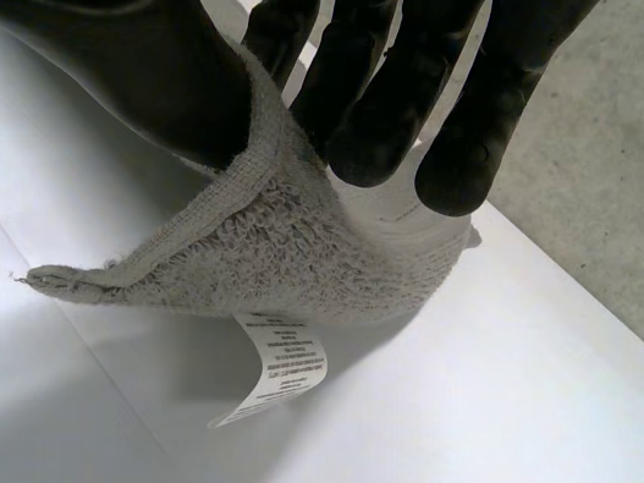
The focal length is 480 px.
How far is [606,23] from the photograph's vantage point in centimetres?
51.2

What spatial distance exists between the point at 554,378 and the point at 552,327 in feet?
0.253

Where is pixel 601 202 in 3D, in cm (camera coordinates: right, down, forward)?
(31.7, -4.5, 55.4)

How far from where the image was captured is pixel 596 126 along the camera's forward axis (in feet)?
1.767

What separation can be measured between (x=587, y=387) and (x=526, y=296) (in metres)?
0.096

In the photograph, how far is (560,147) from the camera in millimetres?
560

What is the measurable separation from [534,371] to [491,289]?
0.088 meters

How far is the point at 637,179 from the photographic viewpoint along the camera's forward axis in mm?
532

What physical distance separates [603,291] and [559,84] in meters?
0.245

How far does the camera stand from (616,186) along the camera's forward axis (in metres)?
0.543

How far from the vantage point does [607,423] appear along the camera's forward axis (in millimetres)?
394

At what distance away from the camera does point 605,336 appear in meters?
0.511

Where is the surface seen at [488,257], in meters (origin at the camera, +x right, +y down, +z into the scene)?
(0.169, 0.016, 0.498)

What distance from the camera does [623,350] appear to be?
0.511m
